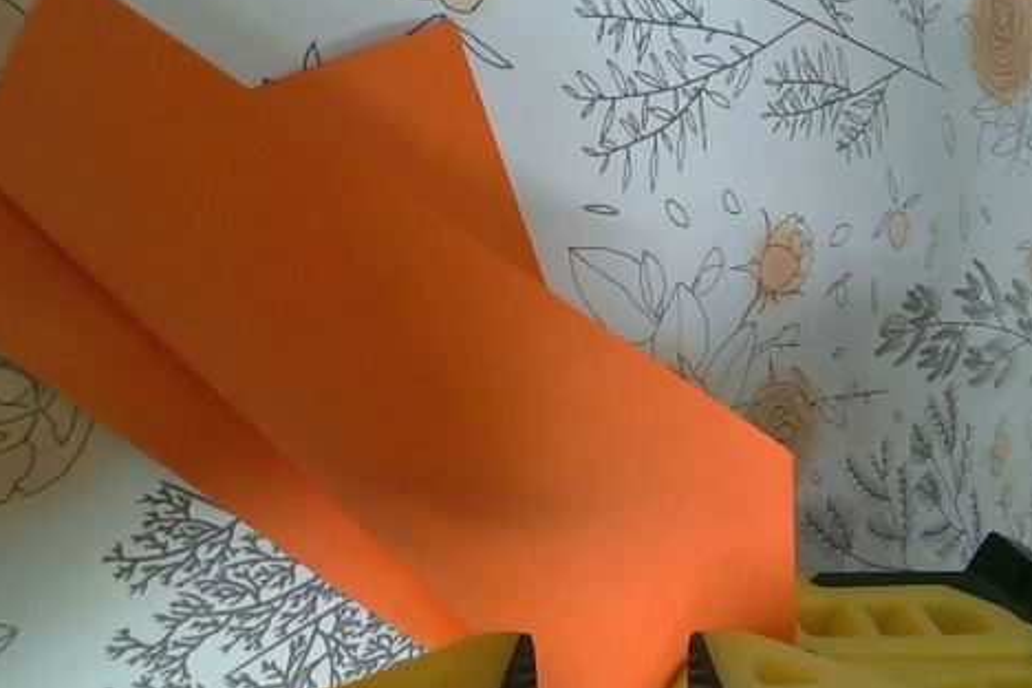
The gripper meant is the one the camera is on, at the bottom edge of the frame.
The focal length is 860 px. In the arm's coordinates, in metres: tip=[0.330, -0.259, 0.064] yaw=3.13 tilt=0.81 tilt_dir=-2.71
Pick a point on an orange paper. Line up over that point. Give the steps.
Orange paper: pixel (336, 331)
Where the gripper would land: (478, 600)
Error right in the picture ≈ -0.014 m
Error up in the picture ≈ 0.036 m
Picture right, in the arm's axes = (cos(yaw), sin(yaw)) = (cos(3.13), sin(3.13)) = (-1.000, 0.012)
Picture up, in the arm's axes = (-sin(yaw), cos(yaw)) = (-0.012, -1.000)
Move = error right × picture right + error up × picture up = -0.014 × (-1.000, 0.012) + 0.036 × (-0.012, -1.000) = (0.014, -0.036) m
Target = tip + move = (0.330, -0.259) + (0.014, -0.036) = (0.344, -0.295) m
Length of the move = √(0.014² + (-0.036)²) = 0.039 m
Lined up before moving (within 0.02 m)? 0.039 ≥ 0.02, so no
